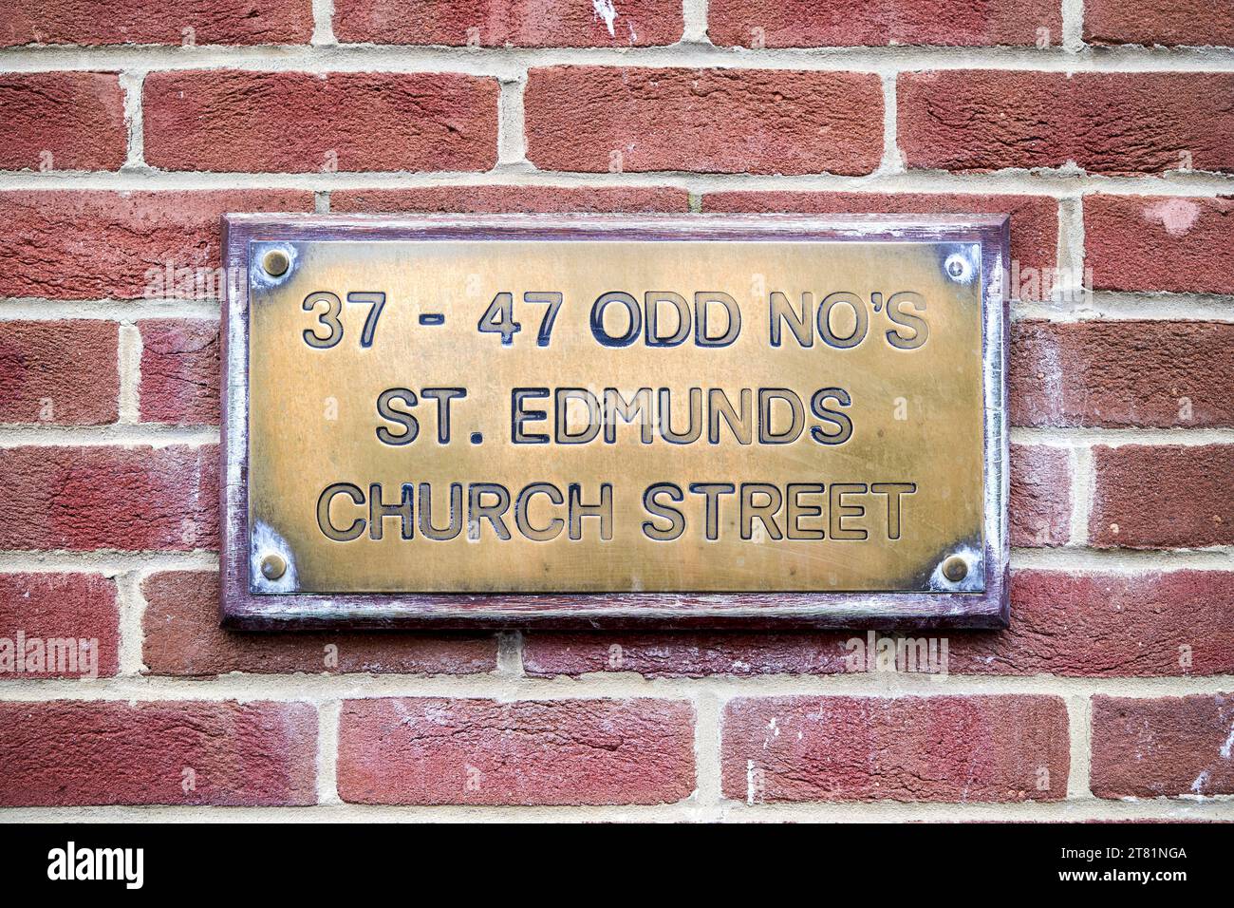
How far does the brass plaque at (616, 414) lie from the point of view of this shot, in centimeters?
95.0
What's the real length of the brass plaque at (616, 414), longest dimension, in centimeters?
44.2
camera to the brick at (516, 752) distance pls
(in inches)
37.8
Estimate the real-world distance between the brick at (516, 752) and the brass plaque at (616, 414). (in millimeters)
215
